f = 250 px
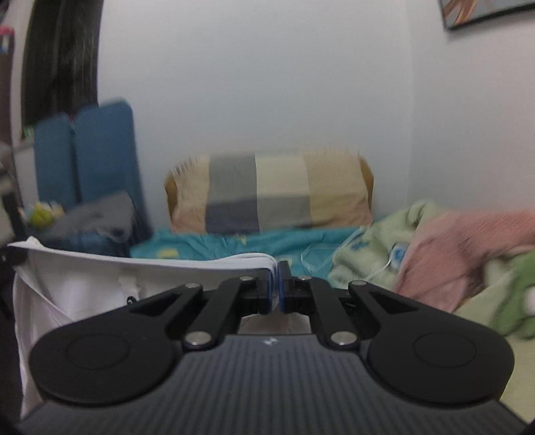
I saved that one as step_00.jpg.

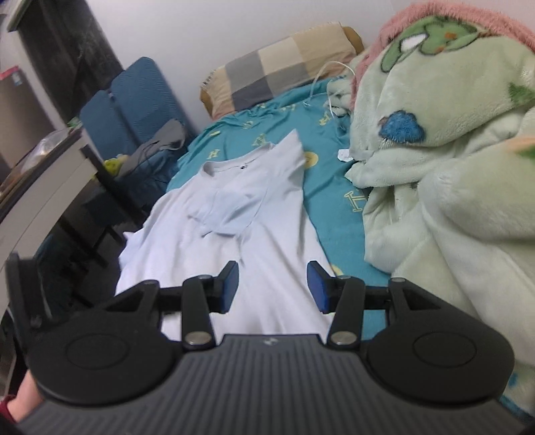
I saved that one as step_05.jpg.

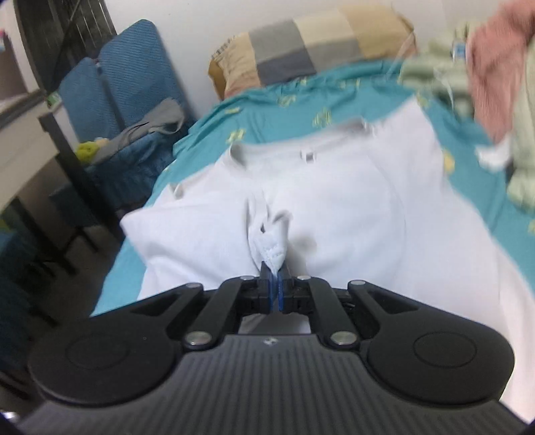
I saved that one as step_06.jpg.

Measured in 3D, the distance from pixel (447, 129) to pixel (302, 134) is 26.4 centimeters.
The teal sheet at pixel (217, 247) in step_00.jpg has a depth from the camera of 70.4 centimeters.
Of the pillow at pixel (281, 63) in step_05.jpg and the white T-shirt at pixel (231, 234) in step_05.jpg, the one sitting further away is the pillow.
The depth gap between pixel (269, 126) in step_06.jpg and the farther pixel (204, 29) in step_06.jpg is 39.0 centimeters.
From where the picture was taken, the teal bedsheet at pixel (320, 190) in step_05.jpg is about 45.8 centimeters away.
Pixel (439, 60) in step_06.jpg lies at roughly 39.5 centimeters from the camera.
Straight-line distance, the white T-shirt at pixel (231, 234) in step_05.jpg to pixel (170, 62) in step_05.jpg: 129.6 centimeters.
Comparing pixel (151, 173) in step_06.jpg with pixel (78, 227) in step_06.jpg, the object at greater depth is pixel (78, 227) in step_06.jpg.
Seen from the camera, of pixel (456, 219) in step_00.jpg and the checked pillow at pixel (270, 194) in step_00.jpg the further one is the checked pillow at pixel (270, 194) in step_00.jpg.
